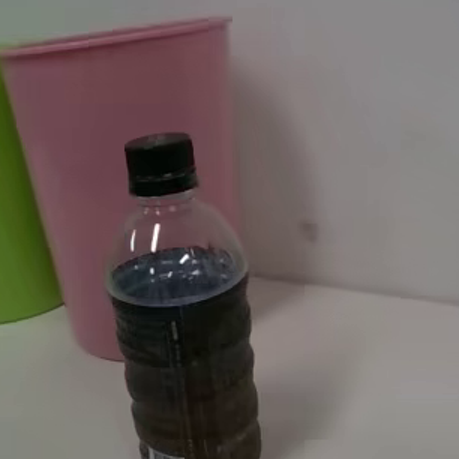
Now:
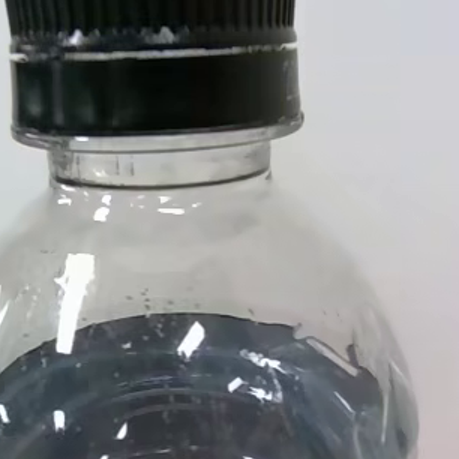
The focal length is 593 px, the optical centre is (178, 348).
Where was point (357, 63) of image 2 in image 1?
out of view
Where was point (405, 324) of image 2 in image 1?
out of view
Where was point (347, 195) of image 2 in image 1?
out of view
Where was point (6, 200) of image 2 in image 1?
out of view
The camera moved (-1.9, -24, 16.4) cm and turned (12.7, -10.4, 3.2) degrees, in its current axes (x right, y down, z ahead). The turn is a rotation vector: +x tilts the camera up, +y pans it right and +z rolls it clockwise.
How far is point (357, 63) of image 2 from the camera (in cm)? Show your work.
Match in image 1: out of view, so can't triangulate
Depth by eye ≈ 25.9 cm
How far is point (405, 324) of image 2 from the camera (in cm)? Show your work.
Match in image 1: out of view, so can't triangulate
Depth by eye ≈ 28.6 cm
